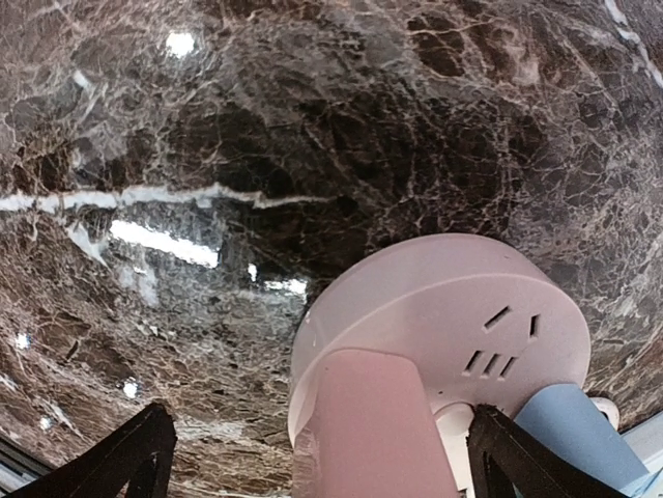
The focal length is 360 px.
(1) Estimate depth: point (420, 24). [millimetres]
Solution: I'd say 81mm.
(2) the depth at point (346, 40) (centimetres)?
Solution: Approximately 8.4cm.
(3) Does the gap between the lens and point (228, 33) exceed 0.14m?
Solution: no
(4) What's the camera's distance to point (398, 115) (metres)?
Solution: It's about 0.091m away.
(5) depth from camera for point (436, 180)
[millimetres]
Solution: Roughly 98mm from the viewpoint.
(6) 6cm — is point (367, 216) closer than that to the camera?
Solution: no
